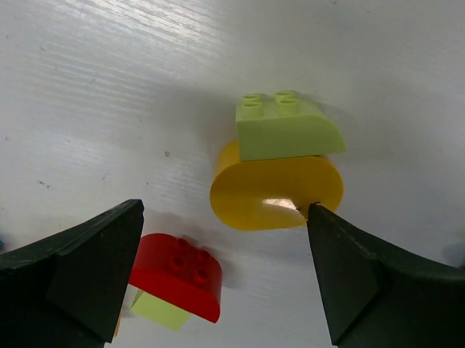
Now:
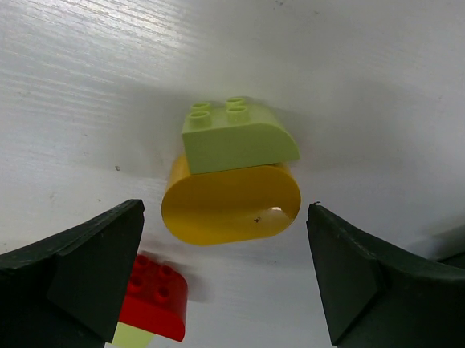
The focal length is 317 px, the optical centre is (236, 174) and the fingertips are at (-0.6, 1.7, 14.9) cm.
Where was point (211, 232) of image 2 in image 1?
[255, 217]
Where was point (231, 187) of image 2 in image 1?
[278, 175]
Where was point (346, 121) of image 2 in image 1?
[391, 118]
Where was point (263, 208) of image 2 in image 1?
[306, 197]
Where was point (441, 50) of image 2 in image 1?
out of view
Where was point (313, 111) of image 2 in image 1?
[358, 107]
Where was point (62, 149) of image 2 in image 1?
[118, 133]
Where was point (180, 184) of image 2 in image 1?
[229, 170]
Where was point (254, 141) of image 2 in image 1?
[303, 132]
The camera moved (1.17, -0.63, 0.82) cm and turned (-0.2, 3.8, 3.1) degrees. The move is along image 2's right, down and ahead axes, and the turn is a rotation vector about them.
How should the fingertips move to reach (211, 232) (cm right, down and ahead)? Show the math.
Match in image 1: (255, 217)
Lens distortion: small
Corrected for the turn = (255, 217) rotated by (0.2, -3.8, -3.1) degrees = (236, 215)
Disparity in x = 236 - 211 = 25 px
Pixels from centre = 236 - 236 = 0 px
Depth = (focal length * move right - pixels from centre * move ahead) / disparity = (317 * 1.17 - 0 * 0.82) / 25 = (370.89 - 0) / 25 = 370.89 / 25 = 14.8 cm
Right of the camera = (x - centre x) * depth / focal length = (211 - 236) * 14.8 / 317 = -1.2 cm
Down from the camera = (y - centre y) * depth / focal length = (232 - 174) * 14.8 / 317 = 2.7 cm
From the fingertips = (right, down, depth) - fingertips = (-1.2, 2.7, 14.8) - (-0.6, 1.7, 14.9) = (-0.6, 1.0, -0.1) cm
Would the fingertips close on that exact spot? yes
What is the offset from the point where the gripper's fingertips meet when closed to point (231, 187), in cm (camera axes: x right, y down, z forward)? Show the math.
Match in image 1: (278, 175)
Lens distortion: small
Corrected for the turn = (278, 175) rotated by (0.2, -3.8, -3.1) degrees = (257, 172)
Disparity in x = 257 - 231 = 26 px
Pixels from centre = 257 - 236 = 21 px
Depth = (focal length * move right - pixels from centre * move ahead) / disparity = (317 * 1.17 - 21 * 0.82) / 26 = (370.89 - 17.22) / 26 = 353.67 / 26 = 13.6 cm
Right of the camera = (x - centre x) * depth / focal length = (231 - 236) * 13.6 / 317 = -0.2 cm
Down from the camera = (y - centre y) * depth / focal length = (187 - 174) * 13.6 / 317 = 0.6 cm
From the fingertips = (right, down, depth) - fingertips = (-0.2, 0.6, 13.6) - (-0.6, 1.7, 14.9) = (0.4, -1.1, -1.3) cm
Would the fingertips close on that exact spot? maybe
